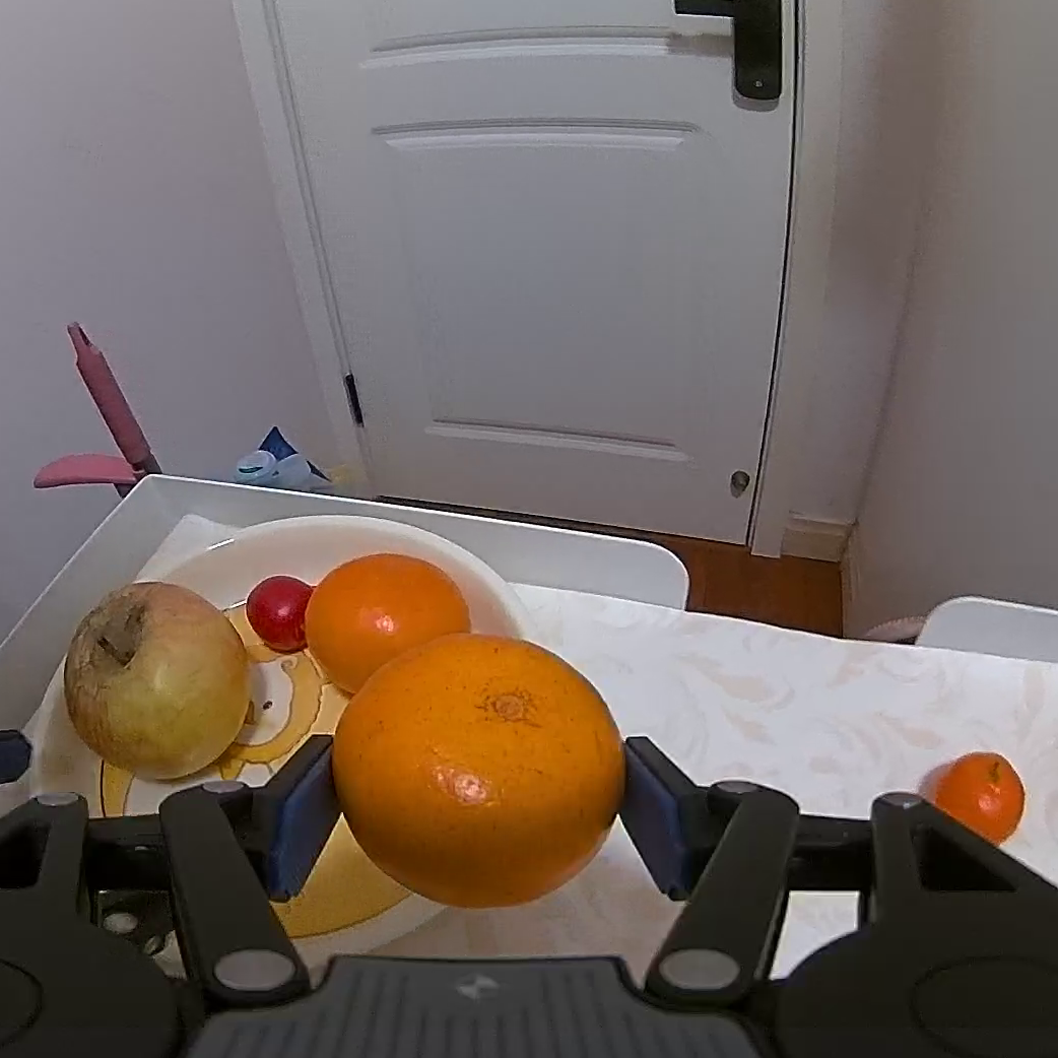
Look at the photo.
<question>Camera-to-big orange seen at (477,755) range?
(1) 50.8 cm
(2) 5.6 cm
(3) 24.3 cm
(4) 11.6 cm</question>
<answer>4</answer>
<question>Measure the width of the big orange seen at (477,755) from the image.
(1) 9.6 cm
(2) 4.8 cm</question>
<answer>2</answer>
